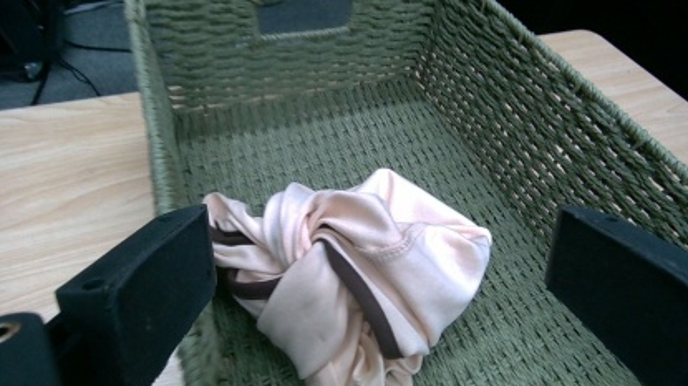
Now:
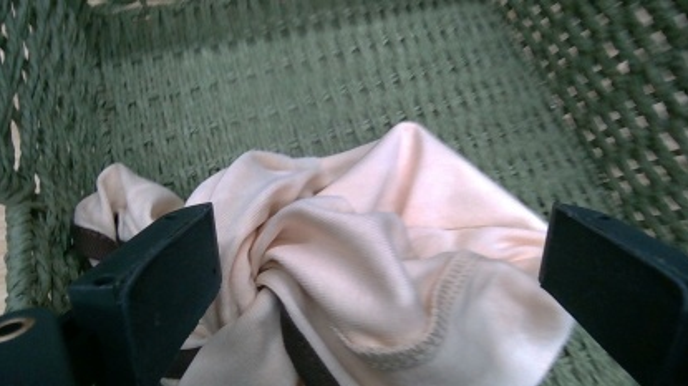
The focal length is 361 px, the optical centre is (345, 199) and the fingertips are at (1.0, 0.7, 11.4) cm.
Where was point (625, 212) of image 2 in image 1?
[526, 220]
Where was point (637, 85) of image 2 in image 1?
[513, 142]
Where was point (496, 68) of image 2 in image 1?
[436, 139]
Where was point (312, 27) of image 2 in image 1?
[315, 118]
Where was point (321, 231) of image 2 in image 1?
[347, 204]
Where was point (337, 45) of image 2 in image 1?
[332, 128]
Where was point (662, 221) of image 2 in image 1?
[544, 221]
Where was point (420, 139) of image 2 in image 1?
[392, 177]
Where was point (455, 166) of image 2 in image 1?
[416, 192]
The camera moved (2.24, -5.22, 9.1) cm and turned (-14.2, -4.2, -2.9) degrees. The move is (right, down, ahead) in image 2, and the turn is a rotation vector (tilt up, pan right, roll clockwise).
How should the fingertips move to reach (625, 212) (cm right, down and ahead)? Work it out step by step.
In image 1: (526, 220)
Lens distortion: small
Corrected for the turn = (526, 220) rotated by (14.2, 4.2, 2.9) degrees = (564, 139)
Disparity in y = 139 - 212 = -73 px
Pixels from centre = 139 - 199 = -60 px
Depth = (focal length · move down - pixels from centre · move ahead) / disparity = (361 · (-5.22) - (-60) · 9.1) / (-73) = (-1884.42 - (-546)) / (-73) = -1338.42 / (-73) = 18.3 cm
Right of the camera ≈ 14.4 cm
Down from the camera ≈ 0.7 cm
From the fingertips = (right, down, depth) - fingertips = (14.4, 0.7, 18.3) - (1.0, 0.7, 11.4) = (13.4, 0.0, 6.9) cm
Between the fingers? no
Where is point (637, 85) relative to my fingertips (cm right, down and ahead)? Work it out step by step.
In image 1: (513, 142)
Lens distortion: small
Corrected for the turn = (513, 142) rotated by (14.2, 4.2, 2.9) degrees = (566, 51)
Disparity in x = 566 - 637 = -71 px
Pixels from centre = 566 - 345 = 221 px
Depth = (focal length · move right - pixels from centre · move ahead) / disparity = (361 · 2.24 - 221 · 9.1) / (-71) = (808.64 - 2011.1) / (-71) = -1202.46 / (-71) = 16.9 cm
Right of the camera = (x - centre x) · depth / focal length = (637 - 345) · 16.9 / 361 = 13.7 cm
Down from the camera = (y - centre y) · depth / focal length = (85 - 199) · 16.9 / 361 = -5.3 cm
From the fingertips = (right, down, depth) - fingertips = (13.7, -5.3, 16.9) - (1.0, 0.7, 11.4) = (12.7, -6.0, 5.5) cm
Between the fingers? no
